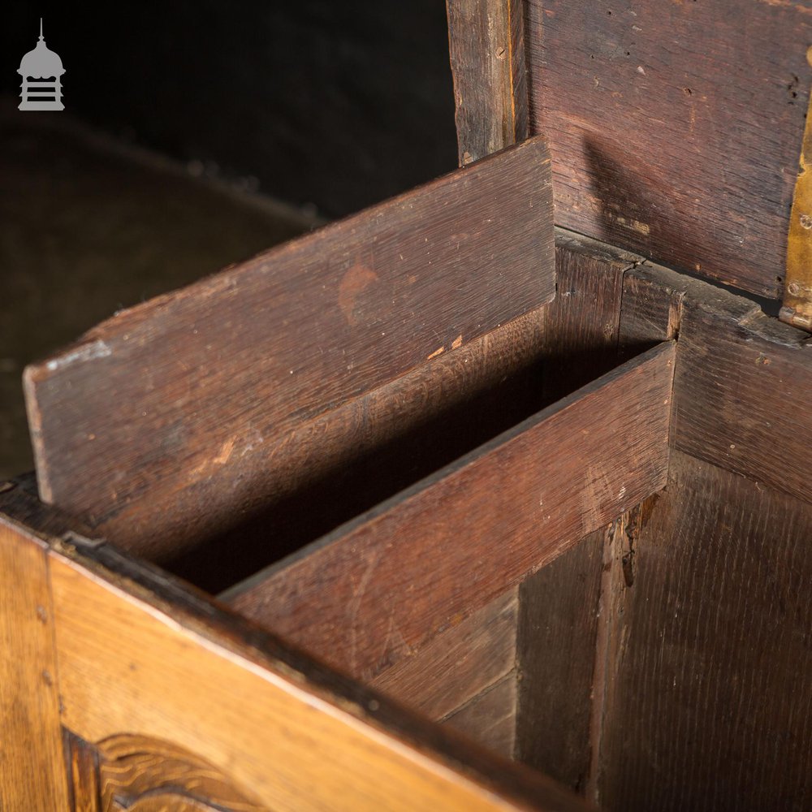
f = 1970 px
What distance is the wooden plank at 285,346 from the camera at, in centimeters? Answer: About 132.6 centimeters.
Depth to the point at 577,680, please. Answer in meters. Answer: About 1.665 meters.
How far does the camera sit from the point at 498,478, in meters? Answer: About 1.353 meters.
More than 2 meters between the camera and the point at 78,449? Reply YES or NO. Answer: NO.
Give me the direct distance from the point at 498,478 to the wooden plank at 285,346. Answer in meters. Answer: About 0.173 meters.
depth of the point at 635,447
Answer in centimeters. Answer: About 146.8 centimeters.
